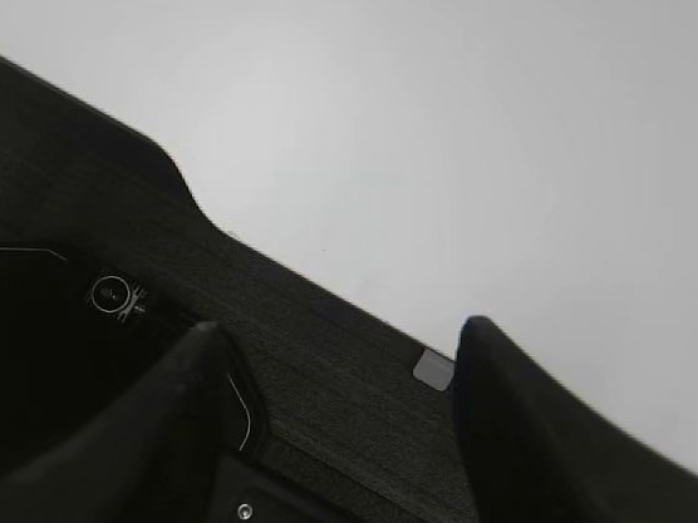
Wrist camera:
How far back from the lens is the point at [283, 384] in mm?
Roughly 995 mm from the viewpoint.

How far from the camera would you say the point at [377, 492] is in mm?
992 mm or so.

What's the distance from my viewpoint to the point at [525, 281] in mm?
Around 313 mm.

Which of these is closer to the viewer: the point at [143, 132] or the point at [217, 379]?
The nearer one is the point at [217, 379].

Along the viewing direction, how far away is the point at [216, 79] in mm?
Depth: 317 mm.

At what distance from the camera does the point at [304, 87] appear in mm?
About 320 mm from the camera.

